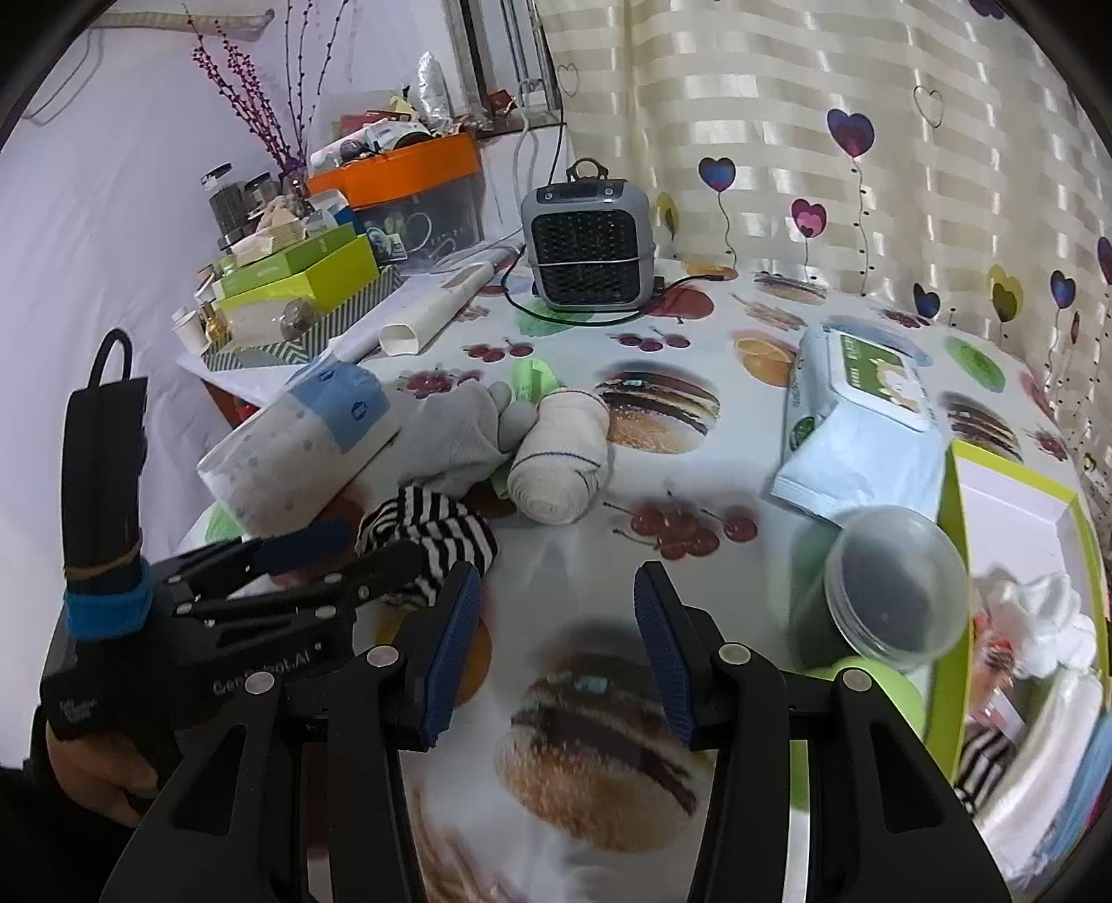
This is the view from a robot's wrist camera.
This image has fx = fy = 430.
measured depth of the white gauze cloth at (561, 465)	211 mm
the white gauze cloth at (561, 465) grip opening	51 mm
